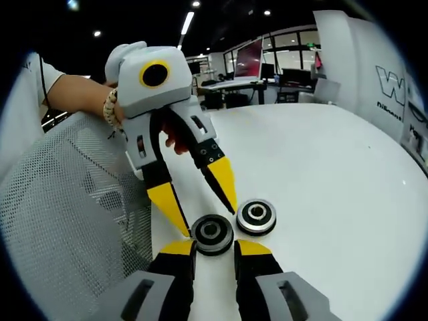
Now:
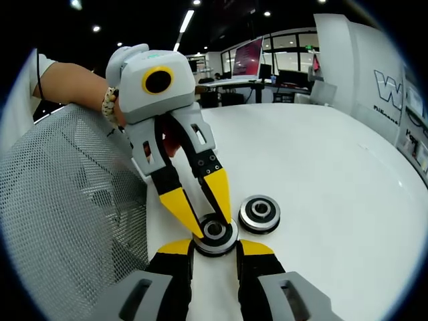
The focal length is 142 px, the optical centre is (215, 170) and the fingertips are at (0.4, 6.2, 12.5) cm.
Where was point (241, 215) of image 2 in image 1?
[238, 218]
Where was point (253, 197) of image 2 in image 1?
[249, 201]
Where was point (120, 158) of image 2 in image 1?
[123, 162]
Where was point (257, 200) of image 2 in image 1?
[254, 204]
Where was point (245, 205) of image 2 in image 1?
[242, 209]
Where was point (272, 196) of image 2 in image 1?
[268, 198]
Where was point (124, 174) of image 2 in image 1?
[129, 178]
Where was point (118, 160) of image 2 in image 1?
[122, 164]
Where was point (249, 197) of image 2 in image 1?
[246, 201]
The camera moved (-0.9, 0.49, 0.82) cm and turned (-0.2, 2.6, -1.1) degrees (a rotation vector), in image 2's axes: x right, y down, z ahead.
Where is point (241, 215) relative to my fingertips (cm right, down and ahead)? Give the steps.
Same point in image 1: (238, 218)
Lens distortion: small
Without the rotation = (238, 218) rotated by (0.2, -2.6, 1.1) degrees = (230, 218)
Parallax in x = 230 - 241 = -11 px
Pixels from centre = 230 - 215 = 15 px
Depth = (focal length * move right - pixels from centre * move ahead) / parallax = (142 * (-0.9) - 15 * 0.82) / (-11) = (-127.8 - 12.3) / (-11) = -140.1 / (-11) = 12.7 cm
Right of the camera ~ 2.4 cm
Down from the camera ~ 4.2 cm
Offset = (right, down, depth) - fingertips = (2.4, 4.2, 12.7) - (0.4, 6.2, 12.5) = (2.0, -2.0, 0.2) cm
If I closed now, would that point be between the fingertips? no
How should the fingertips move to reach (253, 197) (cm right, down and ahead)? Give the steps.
Same point in image 1: (249, 201)
Lens distortion: small
Without the rotation = (249, 201) rotated by (0.2, -2.6, 1.1) degrees = (242, 201)
Parallax in x = 242 - 253 = -11 px
Pixels from centre = 242 - 215 = 27 px
Depth = (focal length * move right - pixels from centre * move ahead) / parallax = (142 * (-0.9) - 27 * 0.82) / (-11) = (-127.8 - 22.14) / (-11) = -149.94 / (-11) = 13.6 cm
Right of the camera = (x - centre x) * depth / focal length = (253 - 215) * 13.6 / 142 = 3.6 cm
Down from the camera = (y - centre y) * depth / focal length = (197 - 170) * 13.6 / 142 = 2.6 cm
Offset = (right, down, depth) - fingertips = (3.6, 2.6, 13.6) - (0.4, 6.2, 12.5) = (3.2, -3.6, 1.1) cm
If I closed now, would that point be between the fingertips? no
